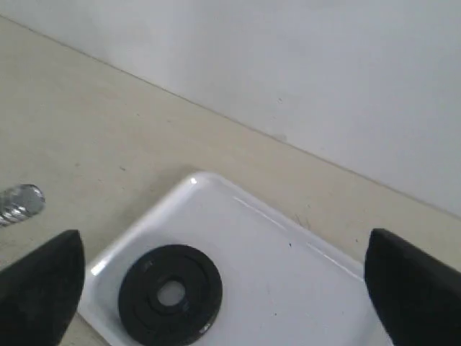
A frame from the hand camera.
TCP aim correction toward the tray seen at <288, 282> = 6.1 cm to the right, then 16.5 cm down
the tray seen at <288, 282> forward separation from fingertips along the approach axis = 18.3 cm
